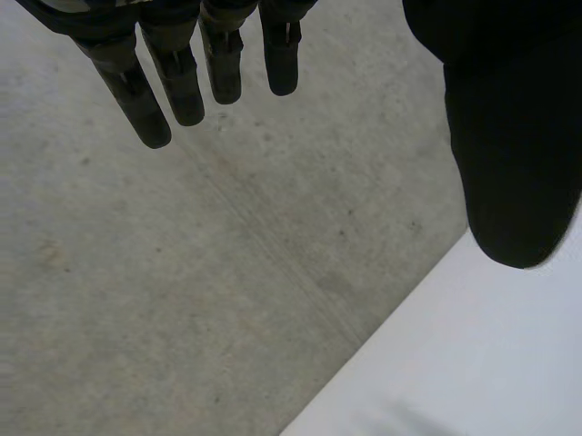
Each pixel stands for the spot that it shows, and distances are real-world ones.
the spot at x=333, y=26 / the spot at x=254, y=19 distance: 15.0 centimeters
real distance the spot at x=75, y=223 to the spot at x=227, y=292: 23.9 centimeters
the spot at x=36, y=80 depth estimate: 53.1 centimeters
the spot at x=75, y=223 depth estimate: 50.6 centimeters
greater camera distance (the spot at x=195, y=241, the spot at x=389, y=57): The spot at x=389, y=57
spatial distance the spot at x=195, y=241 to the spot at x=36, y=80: 33.9 centimeters
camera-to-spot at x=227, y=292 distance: 53.7 centimeters
